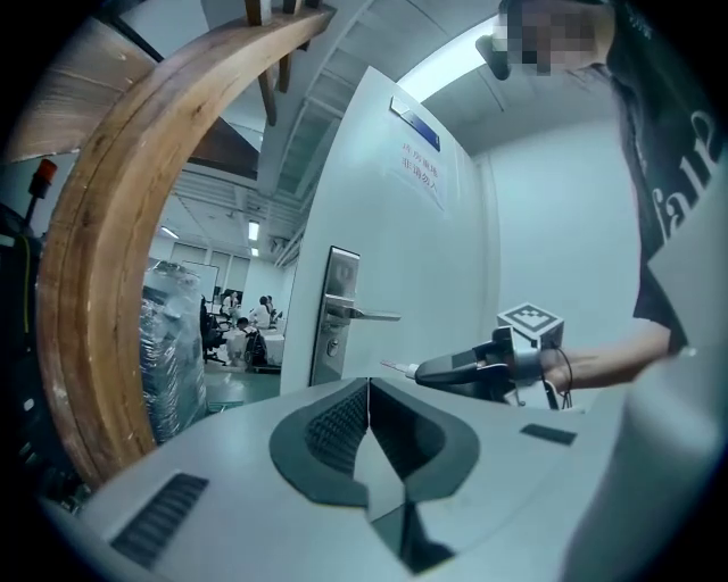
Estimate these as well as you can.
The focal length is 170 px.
farther from camera: the spot at column 233, row 259 or the spot at column 338, row 315?

the spot at column 233, row 259

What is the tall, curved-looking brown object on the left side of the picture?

A wooden beam

Could you tell me how far apart the lock plate at column 338, row 313 and the spot at column 273, row 243 really are (cm)? Round it.

I'd say 424cm.

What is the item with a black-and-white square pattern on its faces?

It is a cube with fiducial markers on it.

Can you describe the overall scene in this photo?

A fisheye view looks past dark gripper jaws toward a pale door with a metal lever, in what looks like a workshop or lab. On the right, a person in a dark printed T-shirt holds out a dark device, and their face is pixelated. On the left are a wooden structure and something wrapped in plastic, with several people farther back in the room.

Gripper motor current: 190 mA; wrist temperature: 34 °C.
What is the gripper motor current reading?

The gripper motor current is 190 mA.

